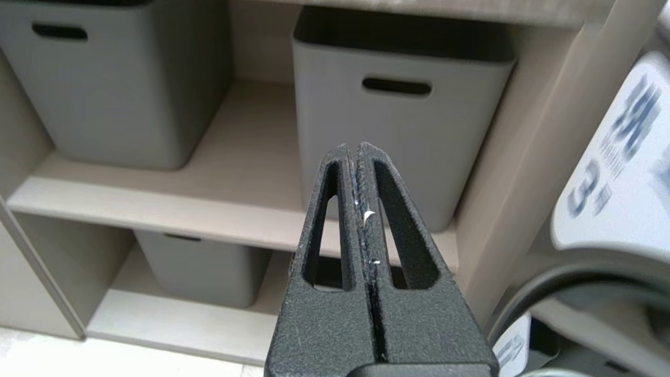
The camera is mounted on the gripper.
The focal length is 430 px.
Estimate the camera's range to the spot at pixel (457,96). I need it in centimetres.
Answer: 49.5 centimetres.
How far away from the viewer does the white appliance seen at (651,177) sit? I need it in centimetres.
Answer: 23.8 centimetres.
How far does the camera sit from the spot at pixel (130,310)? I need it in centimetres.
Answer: 98.6 centimetres.
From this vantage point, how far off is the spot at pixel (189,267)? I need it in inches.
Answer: 35.9 inches.
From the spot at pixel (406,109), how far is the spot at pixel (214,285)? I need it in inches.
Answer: 25.2 inches.
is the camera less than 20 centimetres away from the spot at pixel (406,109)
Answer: No.
